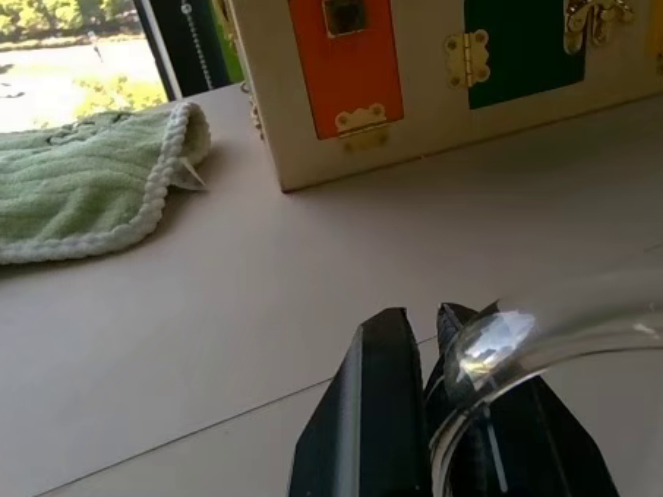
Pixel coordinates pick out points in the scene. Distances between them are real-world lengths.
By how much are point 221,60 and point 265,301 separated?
52.9 cm

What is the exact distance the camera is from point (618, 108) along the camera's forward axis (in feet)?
1.07

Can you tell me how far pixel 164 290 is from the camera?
26.6 cm

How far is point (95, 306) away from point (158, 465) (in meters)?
0.11

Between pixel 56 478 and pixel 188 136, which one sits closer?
pixel 56 478

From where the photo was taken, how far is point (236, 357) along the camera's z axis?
21.9cm

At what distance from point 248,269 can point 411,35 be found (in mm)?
138

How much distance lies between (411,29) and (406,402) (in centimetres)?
24.8

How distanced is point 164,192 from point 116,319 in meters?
0.09

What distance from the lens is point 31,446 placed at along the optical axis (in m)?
0.20

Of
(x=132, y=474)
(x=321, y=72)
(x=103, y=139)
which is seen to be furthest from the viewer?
(x=103, y=139)

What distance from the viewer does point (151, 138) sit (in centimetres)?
35.4

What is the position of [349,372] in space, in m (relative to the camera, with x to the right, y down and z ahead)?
(0.002, 0.016, 0.075)

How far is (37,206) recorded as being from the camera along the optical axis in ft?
1.01

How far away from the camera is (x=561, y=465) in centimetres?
6.1

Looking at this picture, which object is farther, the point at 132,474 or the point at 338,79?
the point at 338,79

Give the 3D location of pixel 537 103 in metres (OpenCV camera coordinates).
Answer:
(0.114, -0.080, 0.315)

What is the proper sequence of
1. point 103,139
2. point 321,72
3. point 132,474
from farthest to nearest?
1. point 103,139
2. point 321,72
3. point 132,474

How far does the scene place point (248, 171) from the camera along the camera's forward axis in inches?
13.81

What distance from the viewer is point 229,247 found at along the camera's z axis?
28.4 cm

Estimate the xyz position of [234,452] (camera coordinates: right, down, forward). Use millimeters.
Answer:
(-31, 65, 181)

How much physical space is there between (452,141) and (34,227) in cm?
22.4

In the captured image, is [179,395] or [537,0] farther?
[537,0]
